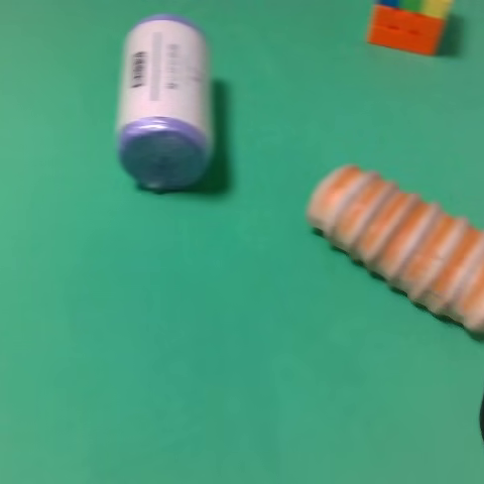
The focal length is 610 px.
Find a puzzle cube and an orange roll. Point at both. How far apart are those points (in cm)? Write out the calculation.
Puzzle cube: pixel (408, 25), depth ≈ 50.7 cm
Orange roll: pixel (449, 264), depth ≈ 36.8 cm
Gap in the image plane ≈ 19.3 cm
Depth gap = 50.7 - 36.8 = 13.9 cm
Distance = √(gap in the image plane² + depth gap²) = √(19.3² + 13.9²) = 23.8 cm
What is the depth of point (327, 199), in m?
0.40
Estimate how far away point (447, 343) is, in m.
0.38
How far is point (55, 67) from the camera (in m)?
0.50
